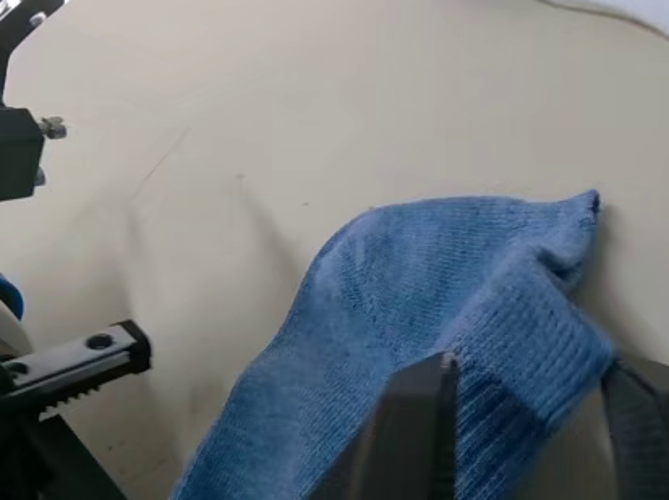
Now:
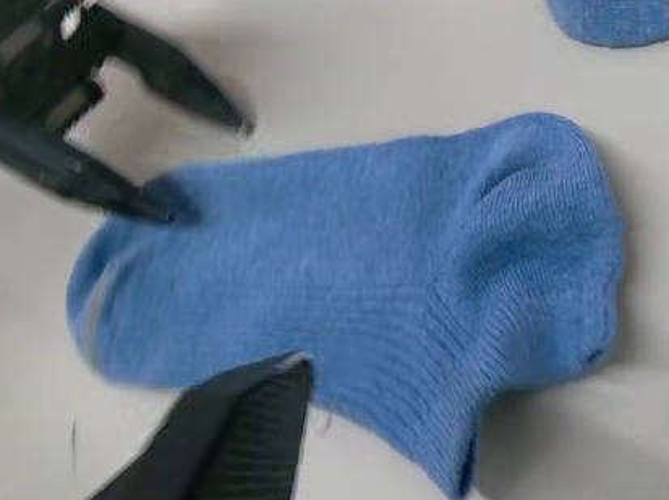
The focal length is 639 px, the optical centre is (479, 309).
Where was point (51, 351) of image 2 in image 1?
hidden
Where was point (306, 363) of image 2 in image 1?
on the gripper
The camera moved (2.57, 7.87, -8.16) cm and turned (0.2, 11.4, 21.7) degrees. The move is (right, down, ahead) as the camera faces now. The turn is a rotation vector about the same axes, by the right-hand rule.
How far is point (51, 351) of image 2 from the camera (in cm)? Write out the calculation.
Match in image 1: hidden, so can't triangulate
Depth by eye ≈ 24.7 cm
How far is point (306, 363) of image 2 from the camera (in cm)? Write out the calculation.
Match in image 1: it moves with the camera, so can't triangulate
Depth by eye ≈ 9.9 cm
